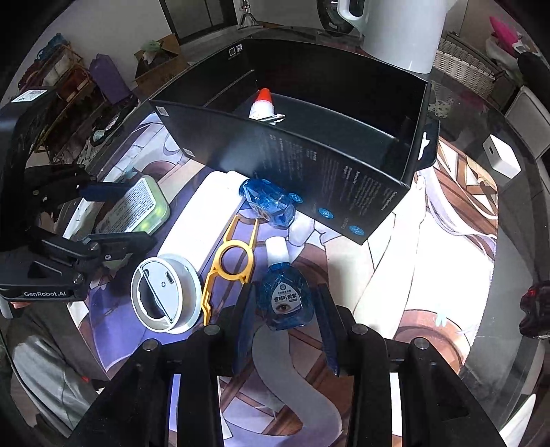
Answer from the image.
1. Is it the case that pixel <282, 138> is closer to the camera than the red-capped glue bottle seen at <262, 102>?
Yes.
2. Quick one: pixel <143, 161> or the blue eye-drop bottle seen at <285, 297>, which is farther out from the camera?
pixel <143, 161>
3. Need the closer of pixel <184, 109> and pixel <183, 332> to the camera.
pixel <184, 109>
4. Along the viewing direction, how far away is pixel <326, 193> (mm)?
105
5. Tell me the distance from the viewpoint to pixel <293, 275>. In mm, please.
116
